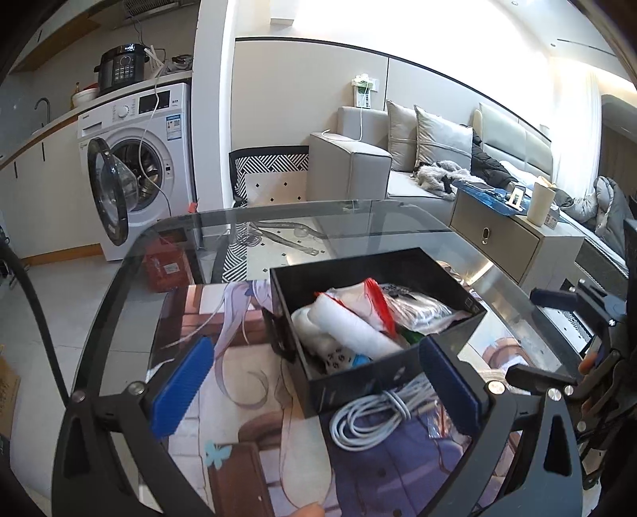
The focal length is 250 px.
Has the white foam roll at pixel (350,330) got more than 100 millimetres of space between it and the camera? Yes.
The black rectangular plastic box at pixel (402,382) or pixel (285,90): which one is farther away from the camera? Pixel (285,90), by depth.
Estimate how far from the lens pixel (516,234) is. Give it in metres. I'd say 0.587 metres.
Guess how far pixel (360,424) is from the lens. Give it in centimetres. It's about 17.3 centimetres away.
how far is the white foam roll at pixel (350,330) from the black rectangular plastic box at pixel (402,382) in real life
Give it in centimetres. About 7.9 centimetres.
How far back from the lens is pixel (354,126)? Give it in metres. Approximately 1.371 metres.
